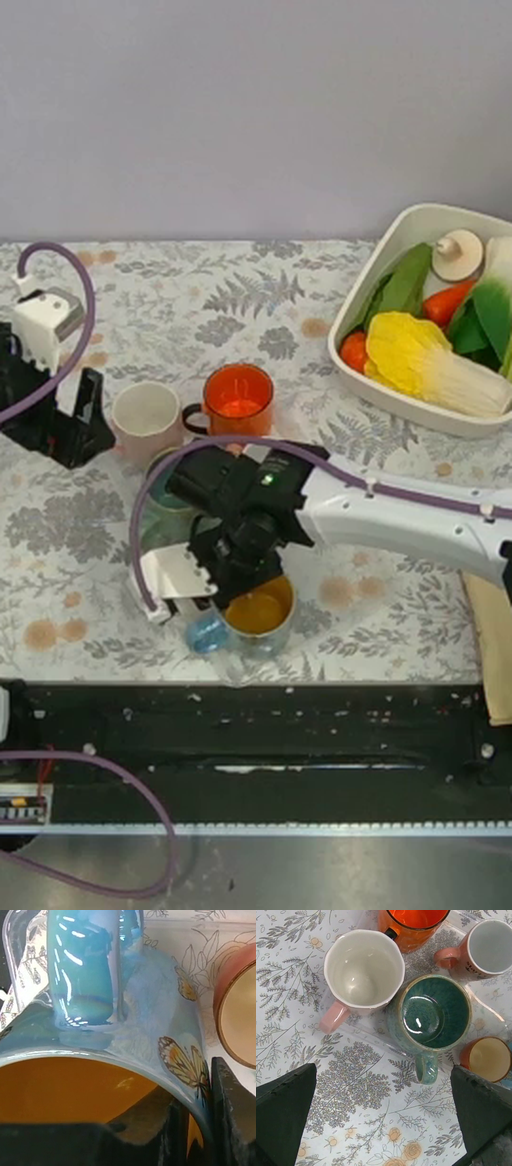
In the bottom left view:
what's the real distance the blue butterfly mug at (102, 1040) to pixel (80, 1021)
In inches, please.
Best guess: 0.3 inches.
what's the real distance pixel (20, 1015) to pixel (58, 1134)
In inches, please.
Best guess: 3.4 inches.
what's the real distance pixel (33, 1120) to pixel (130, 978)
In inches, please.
Best guess: 2.7 inches.
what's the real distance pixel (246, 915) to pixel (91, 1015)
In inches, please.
Best guess: 5.0 inches.
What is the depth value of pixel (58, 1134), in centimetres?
Pixel (58, 1134) sits about 3.6 centimetres away.
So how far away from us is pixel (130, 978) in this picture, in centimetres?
Estimated at 12.6 centimetres.
